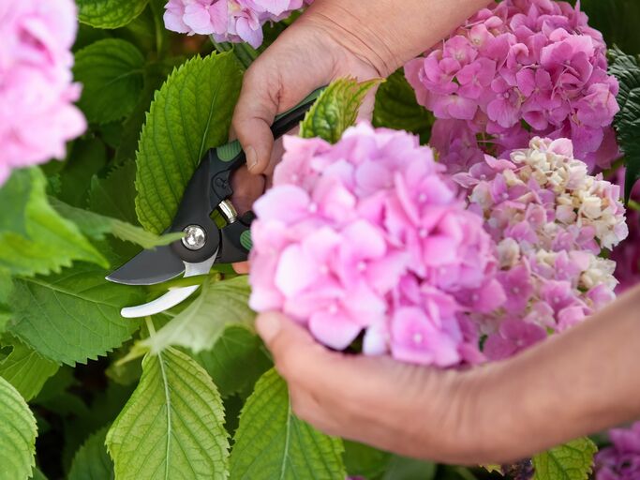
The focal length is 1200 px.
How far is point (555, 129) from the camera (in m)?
0.88
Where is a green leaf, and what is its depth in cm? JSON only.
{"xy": [183, 132], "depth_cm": 81.5}
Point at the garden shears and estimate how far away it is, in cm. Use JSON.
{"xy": [202, 225], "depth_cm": 77.6}
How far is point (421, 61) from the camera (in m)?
0.92
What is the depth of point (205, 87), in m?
0.82
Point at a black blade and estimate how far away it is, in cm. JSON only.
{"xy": [149, 267], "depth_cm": 77.6}
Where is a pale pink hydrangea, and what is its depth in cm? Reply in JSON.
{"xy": [374, 248], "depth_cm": 60.5}
